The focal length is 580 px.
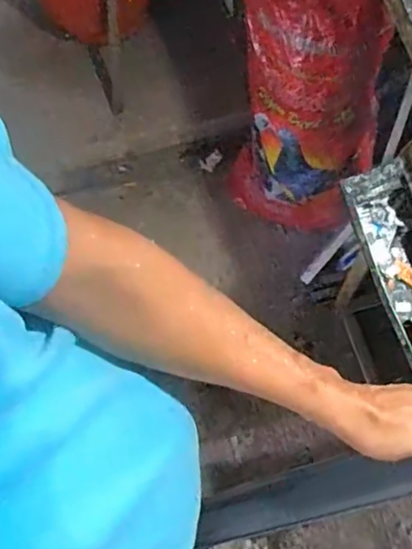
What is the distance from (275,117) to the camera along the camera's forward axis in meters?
1.14

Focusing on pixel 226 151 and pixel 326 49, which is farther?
pixel 226 151

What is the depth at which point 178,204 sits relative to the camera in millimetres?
1584

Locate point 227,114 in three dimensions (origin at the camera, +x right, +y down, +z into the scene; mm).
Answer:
(59, -411, 1500)

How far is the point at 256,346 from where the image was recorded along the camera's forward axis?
0.44m

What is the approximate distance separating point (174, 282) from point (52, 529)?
0.564 ft

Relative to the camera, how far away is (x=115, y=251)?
394 millimetres

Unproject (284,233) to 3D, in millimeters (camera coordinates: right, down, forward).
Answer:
(198, -103, 1456)

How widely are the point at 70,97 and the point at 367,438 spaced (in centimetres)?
138.4

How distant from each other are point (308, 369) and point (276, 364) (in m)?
0.03

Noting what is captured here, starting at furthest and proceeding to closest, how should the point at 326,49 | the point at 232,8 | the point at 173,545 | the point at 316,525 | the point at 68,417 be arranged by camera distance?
the point at 232,8 → the point at 316,525 → the point at 326,49 → the point at 173,545 → the point at 68,417

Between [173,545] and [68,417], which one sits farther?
[173,545]

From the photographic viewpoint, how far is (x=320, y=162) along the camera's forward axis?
1157mm

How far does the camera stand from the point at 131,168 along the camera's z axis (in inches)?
62.99

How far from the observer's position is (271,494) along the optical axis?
1.812 feet

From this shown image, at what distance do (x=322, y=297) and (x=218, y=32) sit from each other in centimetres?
71.7

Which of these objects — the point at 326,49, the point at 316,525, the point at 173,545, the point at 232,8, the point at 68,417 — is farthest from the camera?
the point at 232,8

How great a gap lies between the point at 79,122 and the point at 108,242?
1.31 meters

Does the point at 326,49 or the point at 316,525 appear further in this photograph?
the point at 316,525

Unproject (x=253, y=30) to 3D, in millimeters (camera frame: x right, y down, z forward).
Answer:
(86, -431, 1030)

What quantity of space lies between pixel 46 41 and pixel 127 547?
4.974 feet

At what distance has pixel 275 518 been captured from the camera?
0.55m

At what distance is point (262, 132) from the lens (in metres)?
1.18
